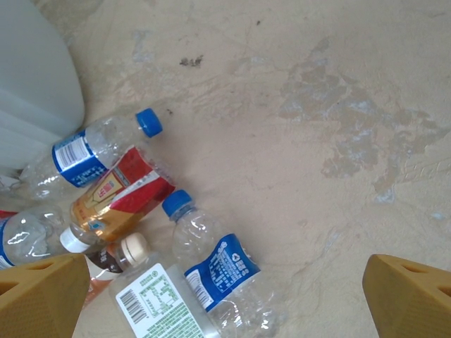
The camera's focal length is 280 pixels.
If the picture were rotated 90 degrees to the right, would the blue-capped bottle at (211, 260) sit below or above the red-labelled bottle at (119, 193)? below
If this picture were rotated 90 degrees clockwise, which of the red-labelled bottle at (119, 193) or the blue-capped bottle at (211, 260) would be further left? the blue-capped bottle
In the camera image, is it false that the red-labelled bottle at (119, 193) isn't on the blue-capped bottle at (211, 260)'s right? no
If you swept your eyes up from the bottom edge of the picture, which of the blue-capped bottle at (211, 260) or the red-labelled bottle at (119, 193) would you come to first? the blue-capped bottle
